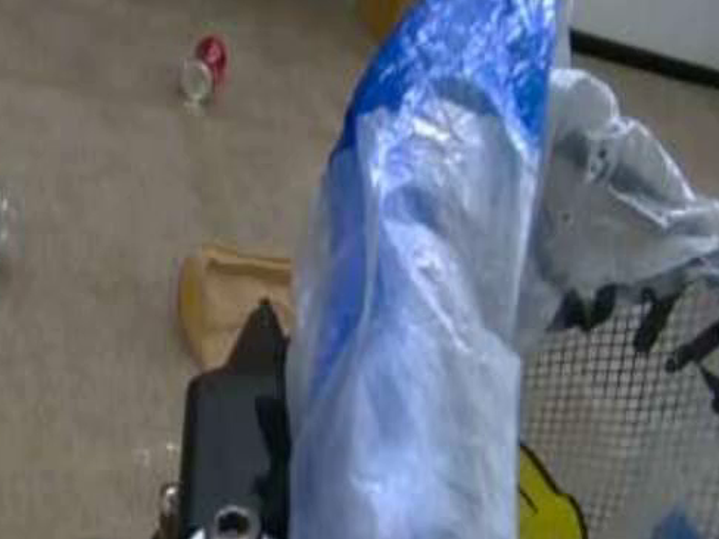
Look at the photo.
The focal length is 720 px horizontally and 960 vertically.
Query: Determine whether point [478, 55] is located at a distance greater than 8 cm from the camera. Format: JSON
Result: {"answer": true}
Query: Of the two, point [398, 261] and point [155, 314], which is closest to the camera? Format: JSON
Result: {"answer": "point [398, 261]"}
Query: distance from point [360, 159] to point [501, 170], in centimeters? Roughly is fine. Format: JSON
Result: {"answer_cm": 2}
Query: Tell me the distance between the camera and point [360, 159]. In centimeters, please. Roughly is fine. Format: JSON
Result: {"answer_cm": 11}
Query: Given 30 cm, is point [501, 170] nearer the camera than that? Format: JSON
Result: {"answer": true}
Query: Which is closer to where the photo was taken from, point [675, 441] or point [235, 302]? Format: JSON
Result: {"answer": "point [675, 441]"}
